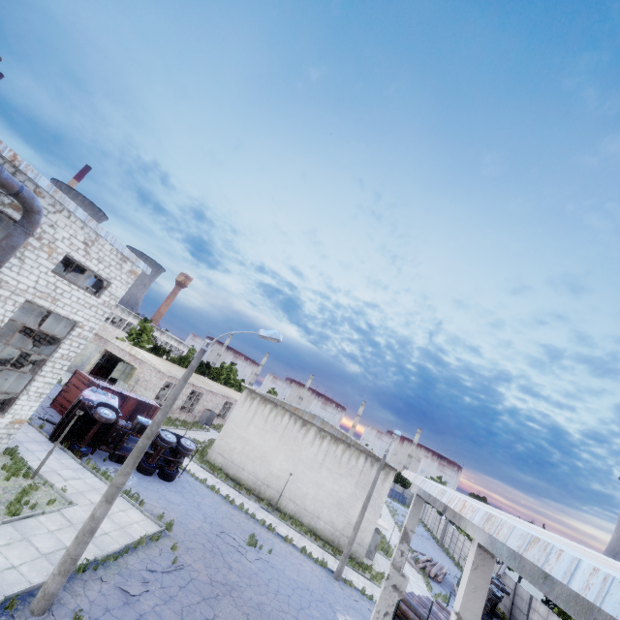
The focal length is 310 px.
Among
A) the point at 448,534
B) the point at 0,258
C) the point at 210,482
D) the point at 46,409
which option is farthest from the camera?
the point at 448,534

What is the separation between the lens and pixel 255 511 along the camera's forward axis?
2491 centimetres

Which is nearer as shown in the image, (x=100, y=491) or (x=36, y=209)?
(x=36, y=209)

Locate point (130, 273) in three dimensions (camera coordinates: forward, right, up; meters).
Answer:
(17.55, -10.17, 2.06)

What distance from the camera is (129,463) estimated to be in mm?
10023

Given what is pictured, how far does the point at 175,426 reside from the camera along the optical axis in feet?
122

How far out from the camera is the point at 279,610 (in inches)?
574

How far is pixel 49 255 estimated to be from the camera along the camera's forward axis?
13531 millimetres

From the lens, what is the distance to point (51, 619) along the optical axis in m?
8.88

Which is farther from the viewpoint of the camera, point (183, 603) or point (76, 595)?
point (183, 603)

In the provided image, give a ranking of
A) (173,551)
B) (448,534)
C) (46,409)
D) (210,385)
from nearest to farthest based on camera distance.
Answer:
1. (173,551)
2. (46,409)
3. (210,385)
4. (448,534)

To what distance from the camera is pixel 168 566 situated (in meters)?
13.5

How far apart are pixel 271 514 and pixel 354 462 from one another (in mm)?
8244

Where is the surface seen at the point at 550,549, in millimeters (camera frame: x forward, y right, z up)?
(3492, 2712, -2701)

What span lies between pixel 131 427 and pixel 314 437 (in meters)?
15.8

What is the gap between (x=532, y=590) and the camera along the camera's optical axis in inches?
2389

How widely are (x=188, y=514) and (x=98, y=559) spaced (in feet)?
24.6

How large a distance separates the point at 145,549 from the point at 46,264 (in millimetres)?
13321

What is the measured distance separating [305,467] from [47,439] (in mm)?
19523

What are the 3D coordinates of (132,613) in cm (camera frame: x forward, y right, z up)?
(1041, -597, -1020)

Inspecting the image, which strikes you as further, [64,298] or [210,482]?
[210,482]

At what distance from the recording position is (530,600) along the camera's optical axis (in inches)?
1184

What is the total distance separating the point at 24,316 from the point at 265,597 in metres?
19.8
